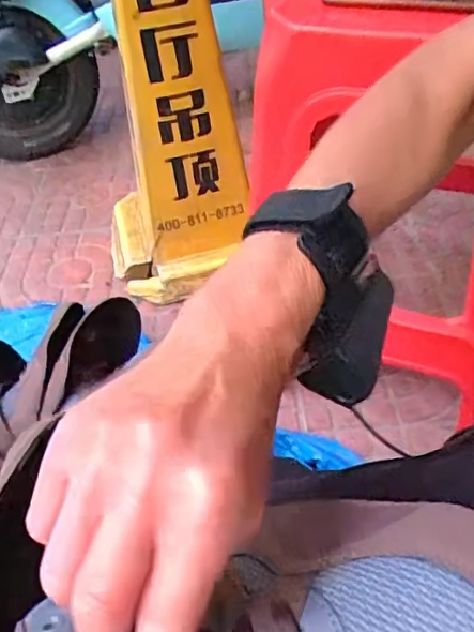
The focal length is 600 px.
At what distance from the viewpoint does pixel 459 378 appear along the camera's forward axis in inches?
26.54

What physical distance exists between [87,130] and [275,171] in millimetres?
844

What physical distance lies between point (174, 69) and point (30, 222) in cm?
46.2

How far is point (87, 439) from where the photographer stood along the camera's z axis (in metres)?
0.196

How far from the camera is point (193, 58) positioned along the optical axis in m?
0.797

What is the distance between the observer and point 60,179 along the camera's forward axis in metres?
1.277

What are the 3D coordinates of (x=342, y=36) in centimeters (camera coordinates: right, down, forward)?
(9.9, -26.0, 53.4)

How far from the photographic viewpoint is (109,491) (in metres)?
0.184

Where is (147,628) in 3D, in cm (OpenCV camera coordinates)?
(-2.6, 9.0, 18.4)

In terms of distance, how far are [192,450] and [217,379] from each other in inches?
1.42

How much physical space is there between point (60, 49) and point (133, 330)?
0.757m

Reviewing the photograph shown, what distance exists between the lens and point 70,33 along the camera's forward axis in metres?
1.163

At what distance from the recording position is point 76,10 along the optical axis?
3.897 ft

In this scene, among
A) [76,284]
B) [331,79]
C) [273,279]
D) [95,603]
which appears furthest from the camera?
[76,284]

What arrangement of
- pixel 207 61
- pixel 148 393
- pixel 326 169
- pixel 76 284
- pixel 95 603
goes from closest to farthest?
1. pixel 95 603
2. pixel 148 393
3. pixel 326 169
4. pixel 207 61
5. pixel 76 284

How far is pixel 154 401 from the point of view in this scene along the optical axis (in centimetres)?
20.0

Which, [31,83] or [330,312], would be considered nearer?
[330,312]

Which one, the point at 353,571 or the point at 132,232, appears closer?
the point at 353,571

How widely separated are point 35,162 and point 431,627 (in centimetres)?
128.8

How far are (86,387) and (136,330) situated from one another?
86 millimetres

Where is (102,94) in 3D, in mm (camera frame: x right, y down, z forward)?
(-303, -497, 1301)

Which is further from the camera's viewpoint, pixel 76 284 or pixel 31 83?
pixel 31 83

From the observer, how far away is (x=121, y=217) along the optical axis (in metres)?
1.056
